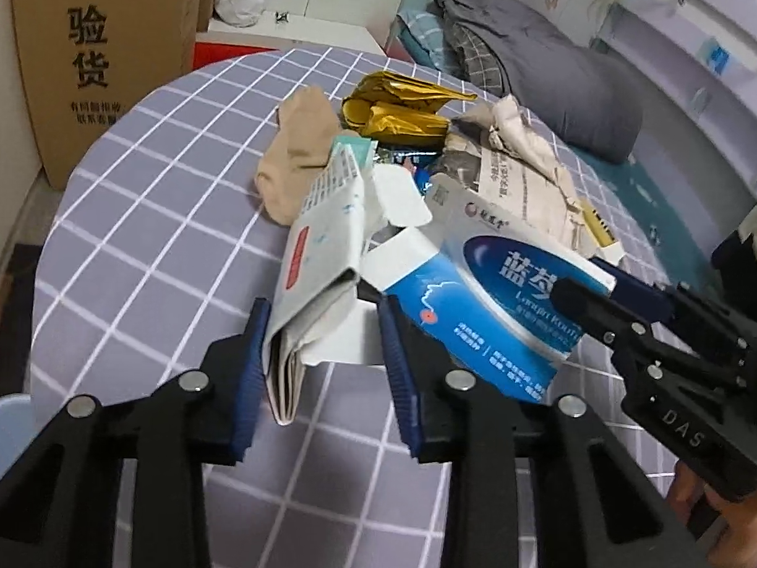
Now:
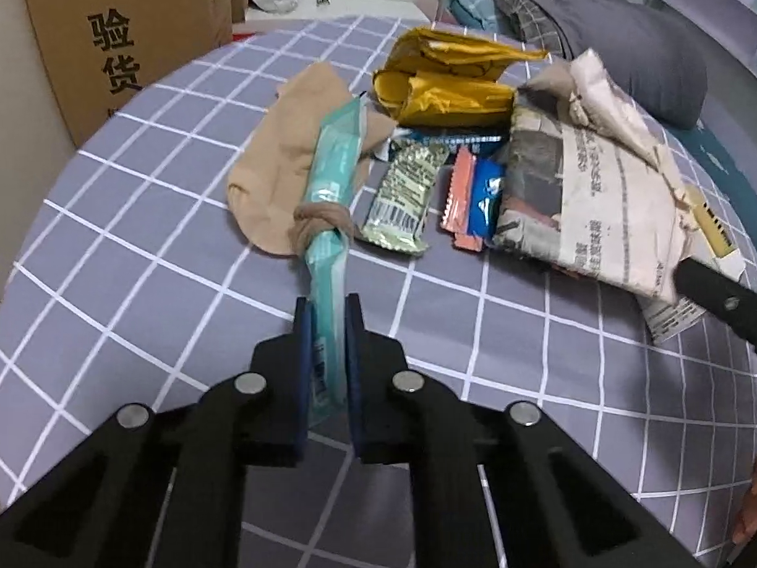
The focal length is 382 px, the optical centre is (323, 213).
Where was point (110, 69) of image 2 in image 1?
[80, 63]
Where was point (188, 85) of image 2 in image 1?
[194, 91]
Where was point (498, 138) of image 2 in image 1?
[433, 153]
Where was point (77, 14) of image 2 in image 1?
[58, 5]
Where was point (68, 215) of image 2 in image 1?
[102, 185]
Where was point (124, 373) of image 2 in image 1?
[167, 300]
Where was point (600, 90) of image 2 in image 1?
[514, 125]
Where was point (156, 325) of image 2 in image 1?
[190, 267]
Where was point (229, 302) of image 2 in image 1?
[244, 252]
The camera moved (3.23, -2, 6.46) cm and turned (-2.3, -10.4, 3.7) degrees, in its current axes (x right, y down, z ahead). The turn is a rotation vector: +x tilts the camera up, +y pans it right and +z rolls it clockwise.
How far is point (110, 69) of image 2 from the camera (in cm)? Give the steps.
Same point in image 1: (80, 63)
Lens distortion: too large to triangulate
Estimated depth ≈ 74.8 cm
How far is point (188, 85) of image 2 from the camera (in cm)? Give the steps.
Same point in image 1: (194, 91)
Lens distortion: too large to triangulate
Estimated depth ≈ 24.1 cm
